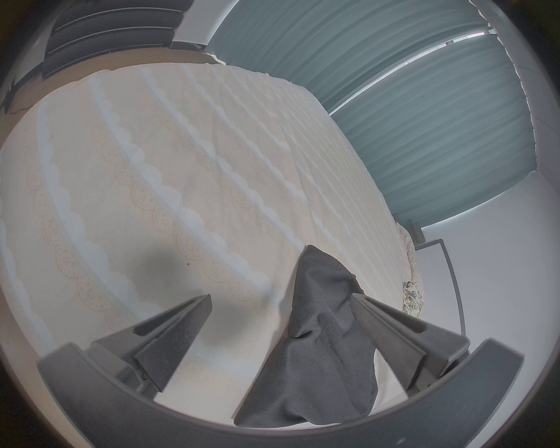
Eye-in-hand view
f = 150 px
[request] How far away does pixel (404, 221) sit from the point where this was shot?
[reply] approximately 166.7 centimetres
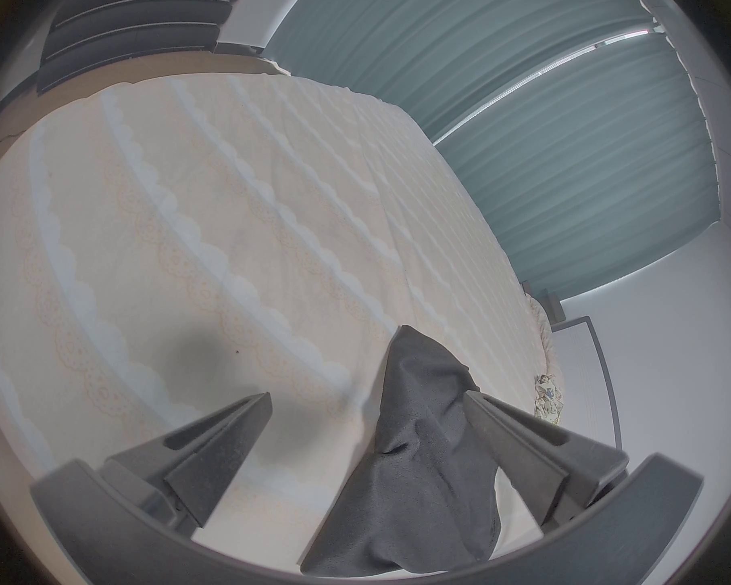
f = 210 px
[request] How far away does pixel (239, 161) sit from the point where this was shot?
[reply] approximately 14.8 centimetres
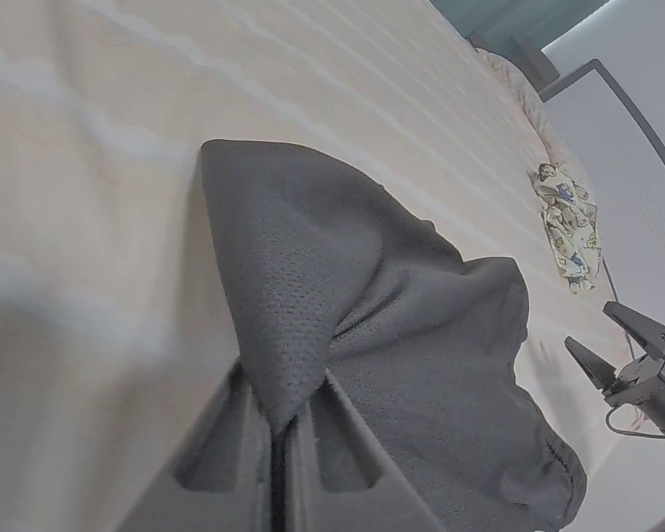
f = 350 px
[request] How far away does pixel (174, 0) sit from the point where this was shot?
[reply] approximately 16.5 centimetres
